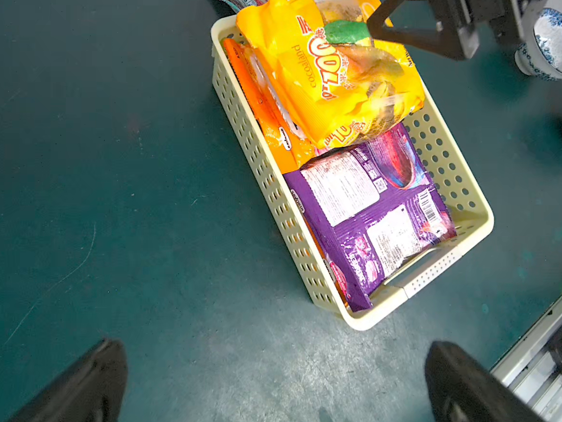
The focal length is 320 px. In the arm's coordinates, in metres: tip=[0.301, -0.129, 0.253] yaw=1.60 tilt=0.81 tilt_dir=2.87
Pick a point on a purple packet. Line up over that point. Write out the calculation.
Purple packet: pixel (369, 206)
Where the gripper would land: (202, 305)
Error right in the image ≈ 0.146 m
Error up in the image ≈ 0.085 m
Image right, in the arm's axes = (cos(yaw), sin(yaw)) = (cos(1.60), sin(1.60)) = (-0.029, 1.000)
Image up, in the arm's axes = (-sin(yaw), cos(yaw)) = (-1.000, -0.029)
Move = error right × image right + error up × image up = 0.146 × (-0.029, 1.000) + 0.085 × (-1.000, -0.029) = (-0.089, 0.144) m
Target = tip + move = (0.301, -0.129) + (-0.089, 0.144) = (0.212, 0.015) m
Length of the move = √((-0.089)² + 0.144²) = 0.169 m
Lined up already (within 0.02 m)? 0.169 ≥ 0.02, so no
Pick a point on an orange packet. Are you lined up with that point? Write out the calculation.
Orange packet: pixel (258, 98)
Where the gripper would land: (202, 305)
Error right in the image ≈ 0.033 m
Error up in the image ≈ 0.174 m
Image right, in the arm's axes = (cos(yaw), sin(yaw)) = (cos(1.60), sin(1.60)) = (-0.029, 1.000)
Image up, in the arm's axes = (-sin(yaw), cos(yaw)) = (-1.000, -0.029)
Move = error right × image right + error up × image up = 0.033 × (-0.029, 1.000) + 0.174 × (-1.000, -0.029) = (-0.175, 0.028) m
Target = tip + move = (0.301, -0.129) + (-0.175, 0.028) = (0.126, -0.101) m
Length of the move = √((-0.175)² + 0.028²) = 0.177 m
Lined up (within 0.02 m)? 0.177 ≥ 0.02, so no
